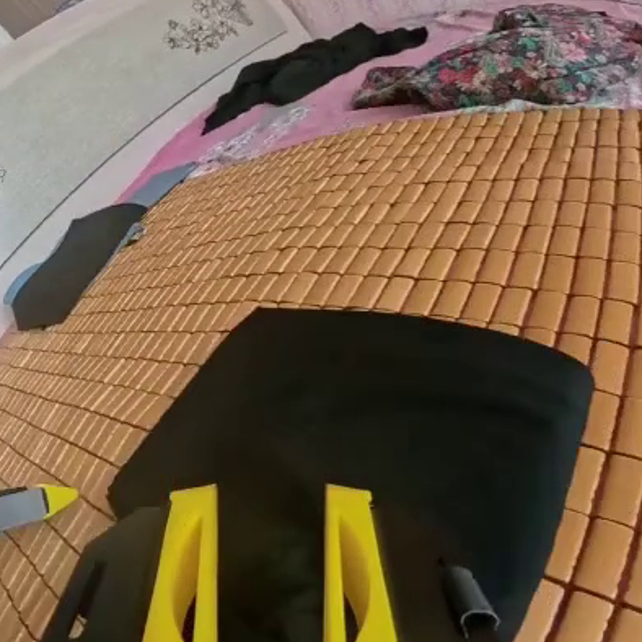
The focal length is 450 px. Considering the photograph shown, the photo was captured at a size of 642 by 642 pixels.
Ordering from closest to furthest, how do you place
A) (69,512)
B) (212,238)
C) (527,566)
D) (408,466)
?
1. (527,566)
2. (408,466)
3. (69,512)
4. (212,238)

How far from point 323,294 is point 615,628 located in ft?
1.065

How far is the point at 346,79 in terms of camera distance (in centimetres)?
103.6

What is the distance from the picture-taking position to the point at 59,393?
0.517 m

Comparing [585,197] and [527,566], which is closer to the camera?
[527,566]

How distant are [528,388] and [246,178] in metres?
0.642

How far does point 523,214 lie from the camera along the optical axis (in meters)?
0.384

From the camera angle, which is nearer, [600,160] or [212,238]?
[600,160]

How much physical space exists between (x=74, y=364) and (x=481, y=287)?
503 mm

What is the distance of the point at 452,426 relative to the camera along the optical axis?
23.2 centimetres

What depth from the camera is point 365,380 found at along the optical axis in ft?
0.913

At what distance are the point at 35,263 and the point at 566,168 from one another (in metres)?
1.016

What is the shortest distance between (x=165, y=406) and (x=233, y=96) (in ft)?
3.695

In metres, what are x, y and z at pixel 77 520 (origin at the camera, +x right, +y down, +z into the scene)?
(-0.210, 0.159, 0.326)

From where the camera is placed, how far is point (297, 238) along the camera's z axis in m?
0.499

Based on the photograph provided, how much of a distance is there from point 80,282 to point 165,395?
18.81 inches

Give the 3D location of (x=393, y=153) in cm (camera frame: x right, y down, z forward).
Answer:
(9.1, -21.3, 58.0)

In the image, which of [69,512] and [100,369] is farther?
[100,369]

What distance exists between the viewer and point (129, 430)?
38.2 centimetres

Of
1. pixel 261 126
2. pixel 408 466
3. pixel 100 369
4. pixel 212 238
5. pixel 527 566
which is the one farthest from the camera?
pixel 261 126

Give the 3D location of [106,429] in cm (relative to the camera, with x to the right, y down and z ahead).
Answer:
(-20.7, 9.5, 40.2)

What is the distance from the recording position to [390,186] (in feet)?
1.674

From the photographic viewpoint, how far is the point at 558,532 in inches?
7.38
